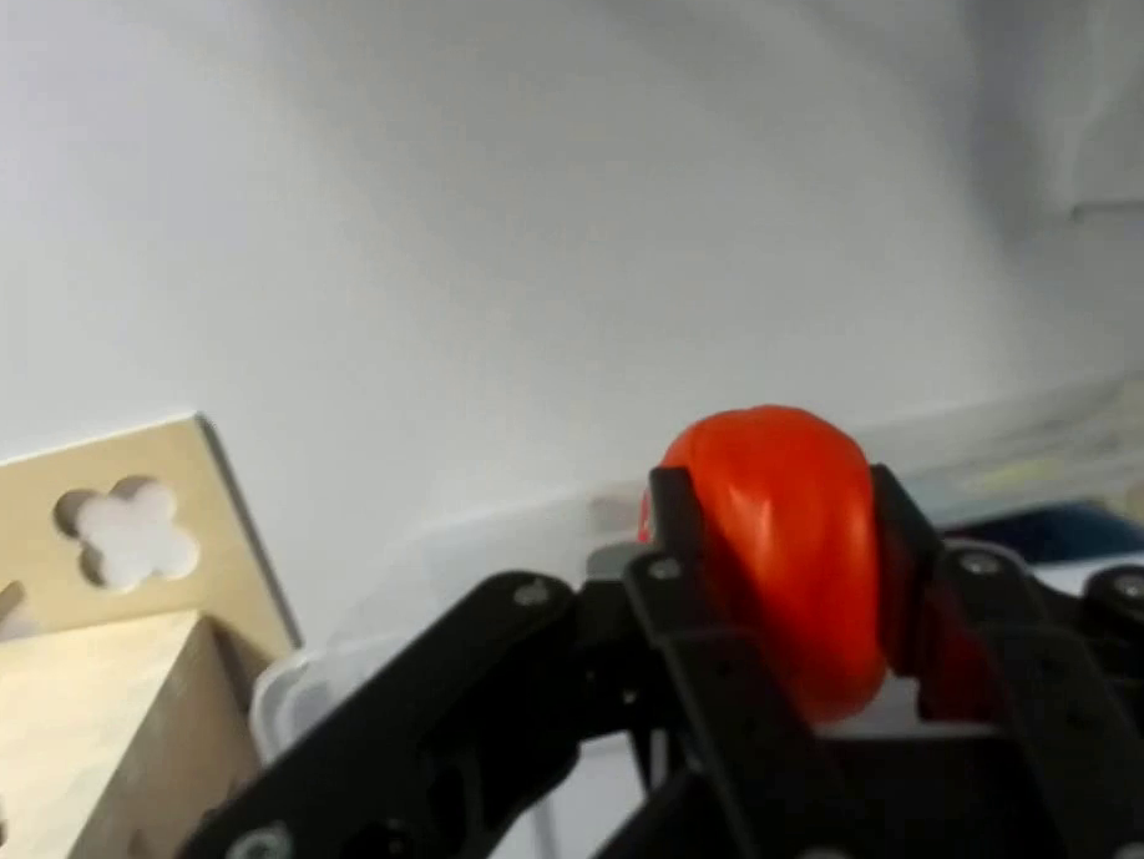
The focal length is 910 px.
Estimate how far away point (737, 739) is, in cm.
8.6
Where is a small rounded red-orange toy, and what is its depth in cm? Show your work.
Pixel: (793, 547)
Edges: (741, 410), (868, 702)
Size in the image = sqrt((868 - 741)**2 + (702 - 410)**2) = 318 px
Physical size ~ 5.3 cm
Distance = focal length * physical size / size in the image = 910 * 5.3 / 318 = 15.2 cm
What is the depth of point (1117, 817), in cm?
7.4
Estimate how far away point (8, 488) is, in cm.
29.3
